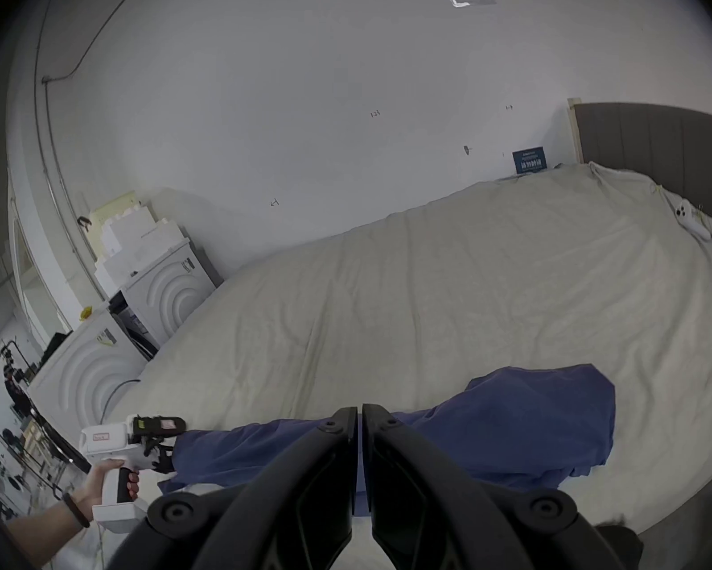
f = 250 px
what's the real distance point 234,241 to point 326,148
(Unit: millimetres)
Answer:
778
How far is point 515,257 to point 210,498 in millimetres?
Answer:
575
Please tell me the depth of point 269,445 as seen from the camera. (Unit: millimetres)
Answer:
271
